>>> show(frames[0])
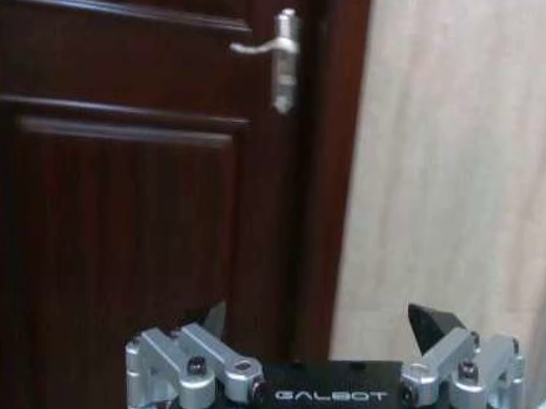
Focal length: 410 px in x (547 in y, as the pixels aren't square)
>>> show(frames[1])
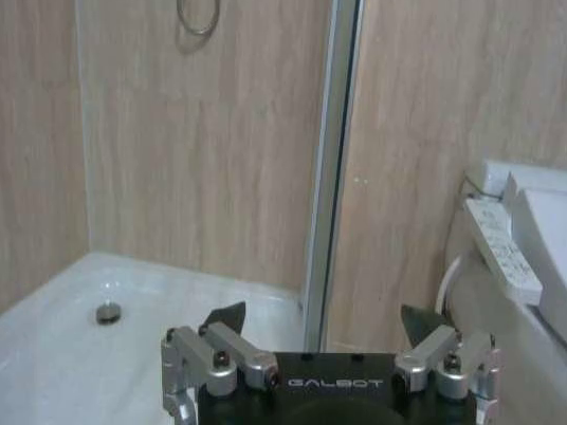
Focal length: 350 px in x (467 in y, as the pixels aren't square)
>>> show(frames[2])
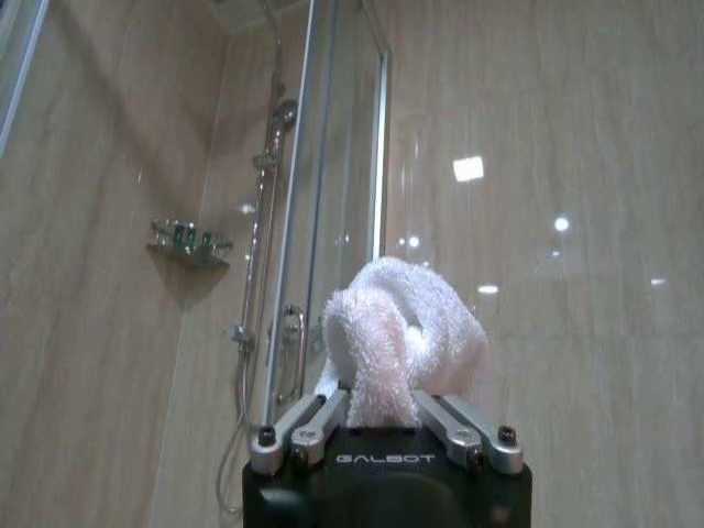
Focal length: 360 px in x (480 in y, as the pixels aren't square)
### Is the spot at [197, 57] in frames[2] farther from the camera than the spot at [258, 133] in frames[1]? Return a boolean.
True

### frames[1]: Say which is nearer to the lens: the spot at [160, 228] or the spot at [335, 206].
The spot at [335, 206].

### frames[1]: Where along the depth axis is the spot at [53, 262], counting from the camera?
114.8 cm.

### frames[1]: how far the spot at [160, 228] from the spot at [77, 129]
35.5 cm.

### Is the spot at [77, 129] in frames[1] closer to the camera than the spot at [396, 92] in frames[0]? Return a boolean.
False

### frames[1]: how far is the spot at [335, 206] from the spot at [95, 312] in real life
82.4 cm.

